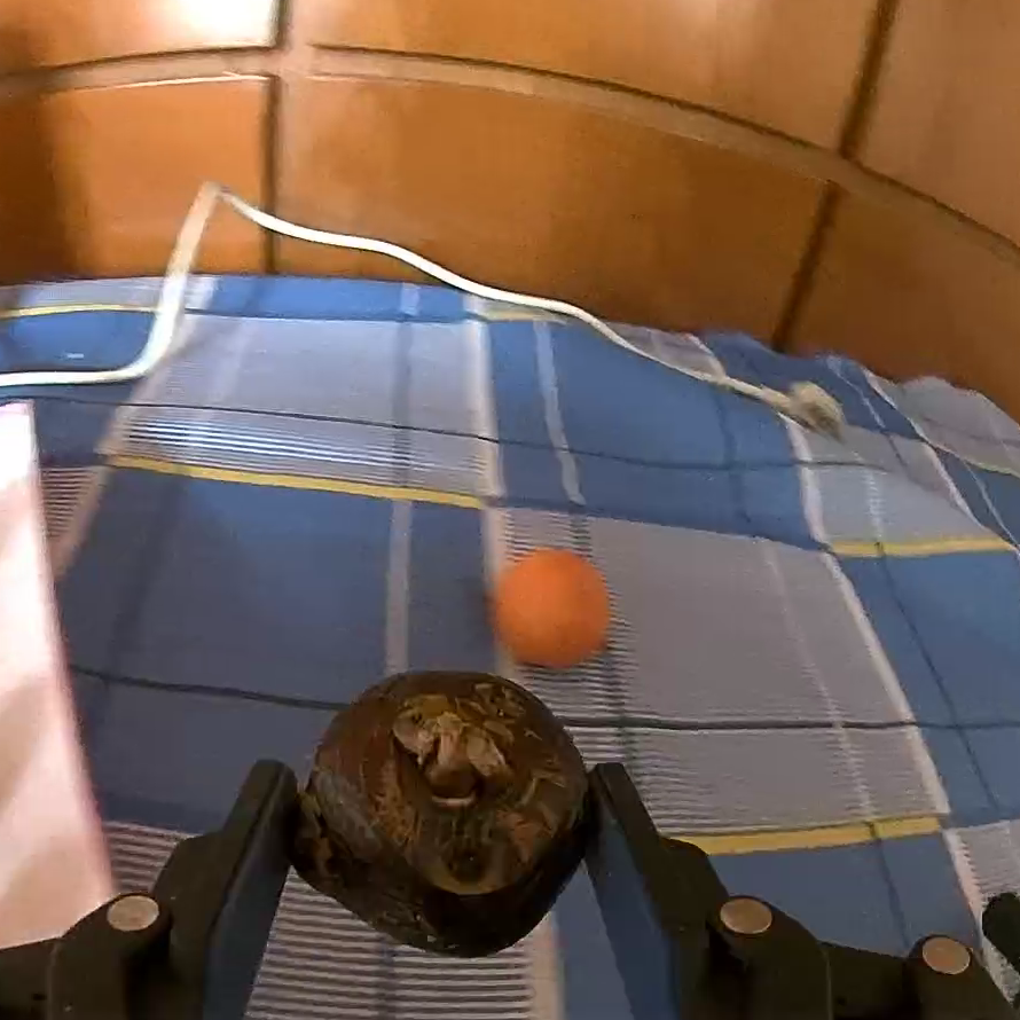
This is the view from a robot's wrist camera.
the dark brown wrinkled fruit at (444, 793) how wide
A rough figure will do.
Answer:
~4 cm
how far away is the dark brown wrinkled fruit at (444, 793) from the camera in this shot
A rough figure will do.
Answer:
~10 cm
